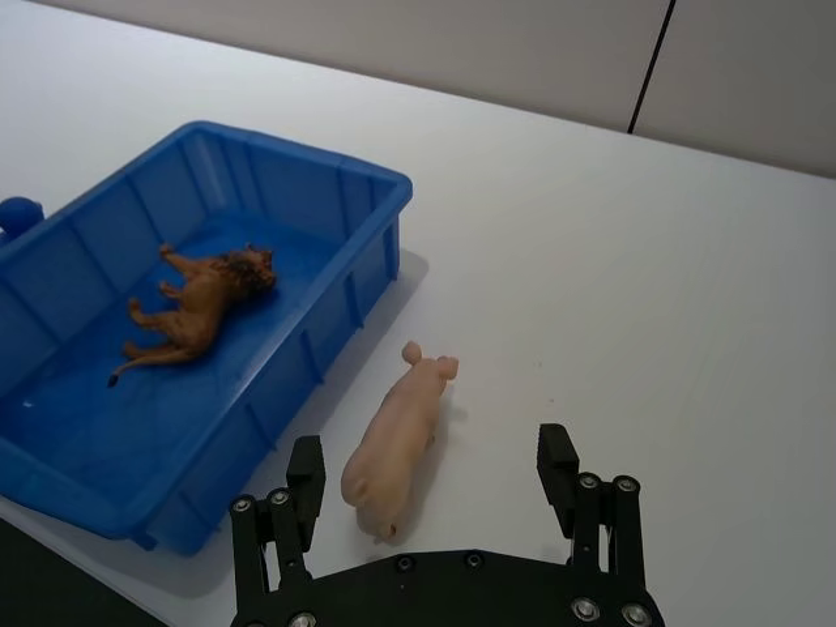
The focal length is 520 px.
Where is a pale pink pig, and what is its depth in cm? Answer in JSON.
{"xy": [392, 444], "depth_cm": 23.5}
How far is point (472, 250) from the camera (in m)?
0.390
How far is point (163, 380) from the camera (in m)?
0.313
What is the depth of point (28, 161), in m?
0.500
